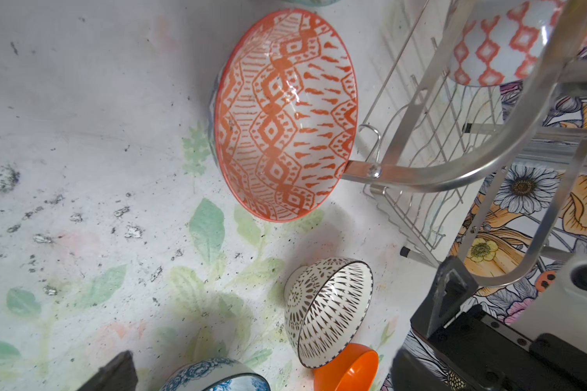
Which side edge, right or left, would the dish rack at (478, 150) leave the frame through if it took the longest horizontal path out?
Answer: left
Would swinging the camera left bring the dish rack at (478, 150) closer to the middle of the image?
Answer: no
